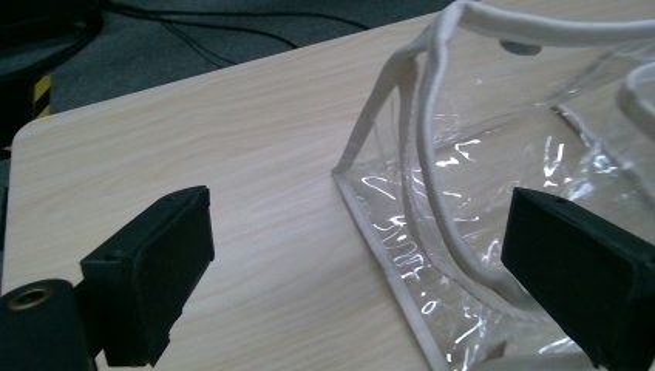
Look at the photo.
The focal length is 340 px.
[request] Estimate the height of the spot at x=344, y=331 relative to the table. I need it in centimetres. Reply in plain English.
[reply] It's 0.0cm up.
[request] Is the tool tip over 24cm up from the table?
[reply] no
